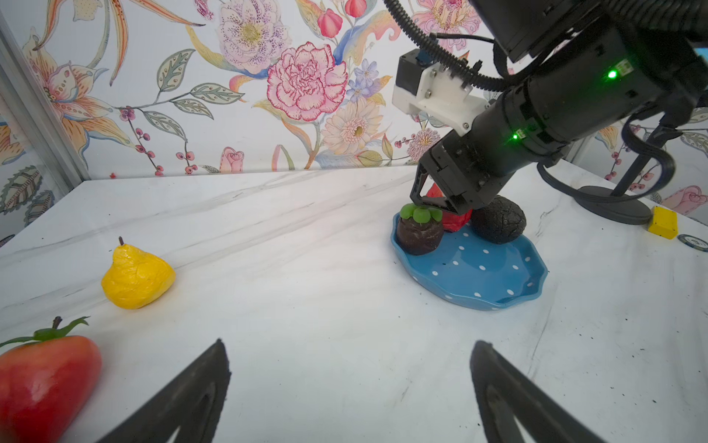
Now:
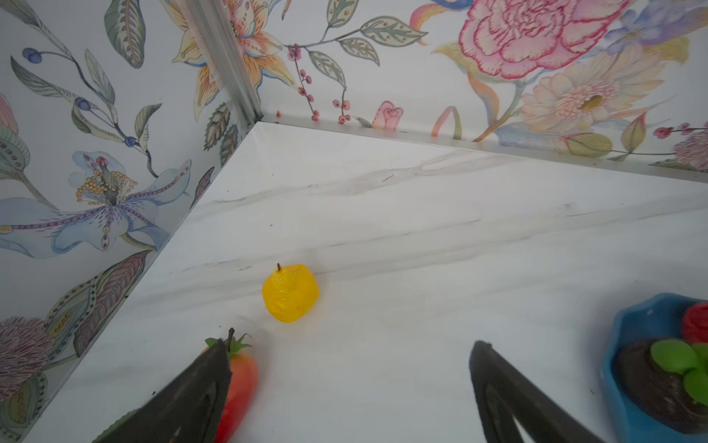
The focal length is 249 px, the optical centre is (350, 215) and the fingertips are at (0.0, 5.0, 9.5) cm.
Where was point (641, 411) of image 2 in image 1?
[413, 254]
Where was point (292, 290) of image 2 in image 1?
[140, 263]
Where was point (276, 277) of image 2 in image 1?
[119, 252]
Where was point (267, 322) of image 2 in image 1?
[113, 323]
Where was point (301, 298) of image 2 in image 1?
[153, 269]
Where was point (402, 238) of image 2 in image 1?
[255, 225]
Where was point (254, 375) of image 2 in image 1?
[94, 353]
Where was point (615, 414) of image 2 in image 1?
[404, 263]
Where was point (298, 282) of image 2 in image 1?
[147, 258]
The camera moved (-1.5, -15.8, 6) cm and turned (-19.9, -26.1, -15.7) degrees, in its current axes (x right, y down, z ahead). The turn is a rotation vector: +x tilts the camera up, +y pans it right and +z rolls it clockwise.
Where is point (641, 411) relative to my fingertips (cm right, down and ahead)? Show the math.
Same point in image 1: (413, 254)
Lens distortion: small
Without the rotation = (413, 254) rotated by (19.9, 26.1, 15.7) degrees = (555, 203)
Parallax in y = 203 - 411 = -208 px
Pixels from centre = 203 - 215 = -12 px
Depth = (focal length * move down - pixels from centre * move ahead) / parallax = (249 * (-15.8) - (-12) * 6) / (-208) = (-3934.2 - (-72)) / (-208) = -3862.2 / (-208) = 18.6 cm
Right of the camera: about 21.8 cm
Down from the camera: about 13.7 cm
Offset = (right, down, depth) - fingertips = (21.8, 13.7, 18.6) - (0.0, 5.0, 9.5) = (21.8, 8.7, 9.1) cm
Between the fingers? no
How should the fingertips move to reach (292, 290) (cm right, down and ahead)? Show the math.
Same point in image 1: (140, 263)
Lens distortion: small
Without the rotation = (140, 263) rotated by (19.9, 26.1, 15.7) degrees = (291, 140)
Parallax in y = 140 - 290 = -150 px
Pixels from centre = 140 - 215 = -75 px
Depth = (focal length * move down - pixels from centre * move ahead) / parallax = (249 * (-15.8) - (-75) * 6) / (-150) = (-3934.2 - (-450)) / (-150) = -3484.2 / (-150) = 23.2 cm
Right of the camera: about -5.5 cm
Down from the camera: about 6.5 cm
Offset = (right, down, depth) - fingertips = (-5.5, 6.5, 23.2) - (0.0, 5.0, 9.5) = (-5.5, 1.5, 13.7) cm
Between the fingers? no
